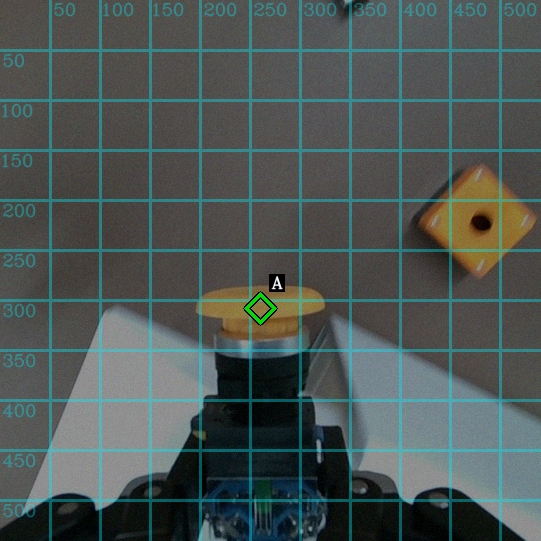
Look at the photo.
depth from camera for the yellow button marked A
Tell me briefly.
5.2 in, roughly.
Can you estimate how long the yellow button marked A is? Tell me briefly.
Somewhere around 1.4 in.
